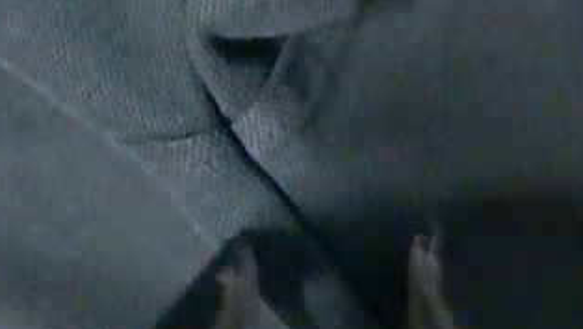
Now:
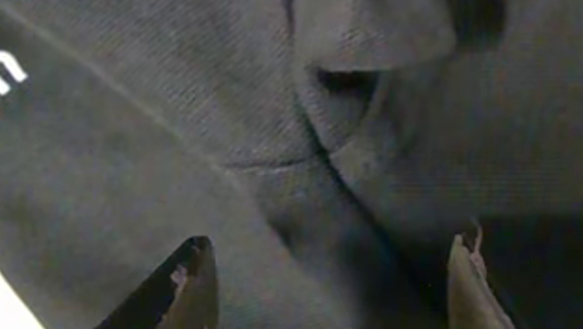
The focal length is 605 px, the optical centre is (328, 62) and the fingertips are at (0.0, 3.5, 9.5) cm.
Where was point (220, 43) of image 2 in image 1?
[110, 13]
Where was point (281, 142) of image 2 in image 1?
[178, 113]
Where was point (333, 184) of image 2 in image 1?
[236, 156]
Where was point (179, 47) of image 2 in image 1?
[65, 19]
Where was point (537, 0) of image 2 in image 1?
out of view
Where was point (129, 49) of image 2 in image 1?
[12, 23]
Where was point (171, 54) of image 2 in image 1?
[57, 27]
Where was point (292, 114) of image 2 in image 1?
[189, 84]
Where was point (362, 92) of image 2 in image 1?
[265, 58]
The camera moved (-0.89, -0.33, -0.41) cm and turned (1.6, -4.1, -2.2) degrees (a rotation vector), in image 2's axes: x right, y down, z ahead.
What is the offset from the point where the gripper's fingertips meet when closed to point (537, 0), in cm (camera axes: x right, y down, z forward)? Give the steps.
Same point in image 1: out of view, so can't triangulate
Estimated depth ~ 12.4 cm
Right of the camera = (x - centre x) * depth / focal length = (537 - 328) * 12.4 / 605 = 4.3 cm
Down from the camera = (y - centre y) * depth / focal length = (0 - 62) * 12.4 / 605 = -1.3 cm
From the fingertips = (right, down, depth) - fingertips = (4.3, -1.3, 12.4) - (0.0, 3.5, 9.5) = (4.3, -4.8, 2.9) cm
Would the fingertips close on that exact spot? no
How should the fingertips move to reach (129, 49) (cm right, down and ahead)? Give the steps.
Same point in image 1: (12, 23)
Lens distortion: small
Without the rotation = (12, 23) rotated by (-1.6, 4.1, 2.2) degrees = (67, 30)
Disparity in x = 67 - 129 = -62 px
Pixels from centre = 67 - 328 = -261 px
Depth = (focal length * move right - pixels from centre * move ahead) / disparity = (605 * (-0.89) - (-261) * (-0.41)) / (-62) = (-538.45 - 107.01) / (-62) = -645.46 / (-62) = 10.4 cm
Right of the camera = (x - centre x) * depth / focal length = (129 - 328) * 10.4 / 605 = -3.4 cm
Down from the camera = (y - centre y) * depth / focal length = (49 - 62) * 10.4 / 605 = -0.2 cm
From the fingertips = (right, down, depth) - fingertips = (-3.4, -0.2, 10.4) - (0.0, 3.5, 9.5) = (-3.4, -3.7, 0.9) cm
Would the fingertips close on that exact spot? no
